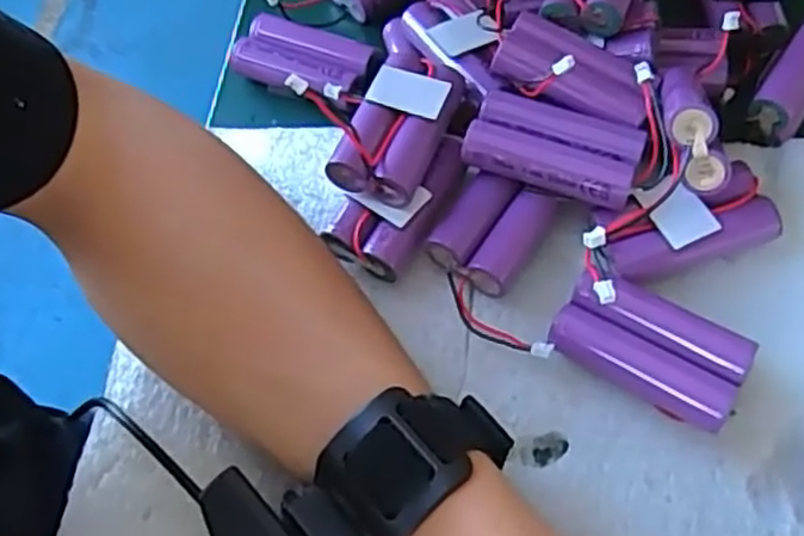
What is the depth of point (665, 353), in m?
0.289
